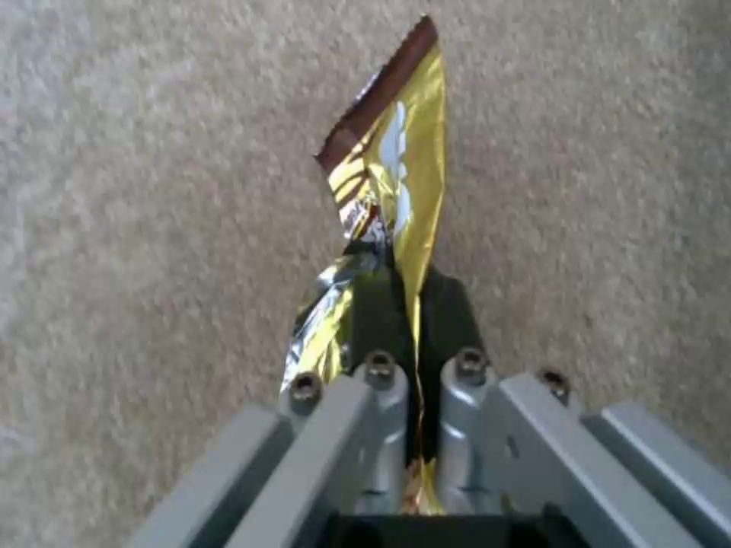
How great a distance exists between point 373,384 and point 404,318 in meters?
0.02

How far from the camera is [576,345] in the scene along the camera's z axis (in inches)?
5.09

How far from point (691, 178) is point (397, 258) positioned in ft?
0.38

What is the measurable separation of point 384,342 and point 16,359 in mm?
117

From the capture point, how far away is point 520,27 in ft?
0.47

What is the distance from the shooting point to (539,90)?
0.457 feet

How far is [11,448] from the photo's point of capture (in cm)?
11.2

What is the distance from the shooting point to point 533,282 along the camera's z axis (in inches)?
5.16

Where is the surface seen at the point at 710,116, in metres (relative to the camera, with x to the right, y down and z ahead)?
(0.132, -0.047, 0.142)

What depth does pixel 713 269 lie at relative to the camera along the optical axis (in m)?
0.14

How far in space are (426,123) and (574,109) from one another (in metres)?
0.06

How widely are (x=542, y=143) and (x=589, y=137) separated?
18 mm

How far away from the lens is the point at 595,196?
0.14 meters

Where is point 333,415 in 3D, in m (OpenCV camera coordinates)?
(-0.007, 0.022, 0.077)

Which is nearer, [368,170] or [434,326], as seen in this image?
[434,326]

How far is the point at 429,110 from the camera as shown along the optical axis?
11.8cm

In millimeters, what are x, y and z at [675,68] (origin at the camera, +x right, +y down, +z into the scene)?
(121, -61, 144)

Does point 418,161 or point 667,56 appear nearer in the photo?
point 418,161

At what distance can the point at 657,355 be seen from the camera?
0.431ft

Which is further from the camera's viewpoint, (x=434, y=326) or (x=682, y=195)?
(x=682, y=195)

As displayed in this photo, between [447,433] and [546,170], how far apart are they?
0.09 m
